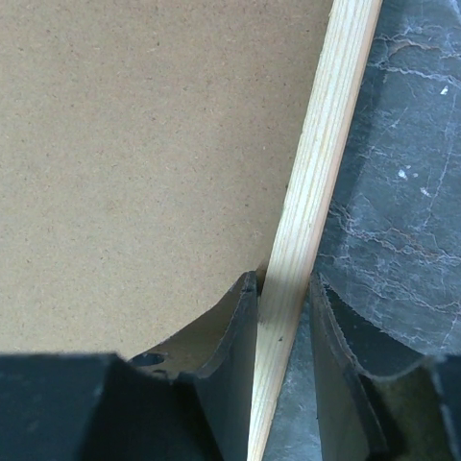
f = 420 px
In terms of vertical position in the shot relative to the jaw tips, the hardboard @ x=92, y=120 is further up.
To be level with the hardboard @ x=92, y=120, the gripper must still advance 1.9 inches.
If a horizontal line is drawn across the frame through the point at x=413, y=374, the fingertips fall above it.
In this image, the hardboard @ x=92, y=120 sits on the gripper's left.
